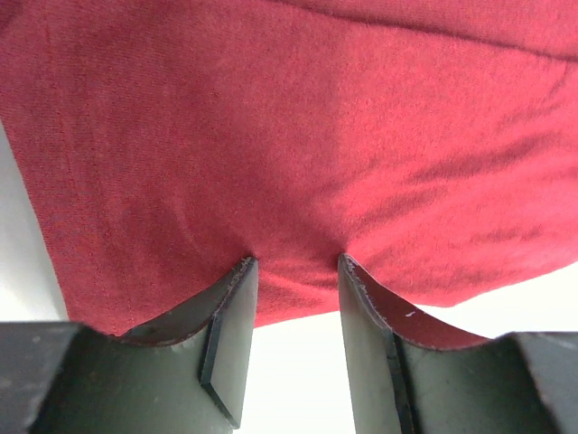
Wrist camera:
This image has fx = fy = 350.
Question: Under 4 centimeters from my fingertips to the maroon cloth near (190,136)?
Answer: no

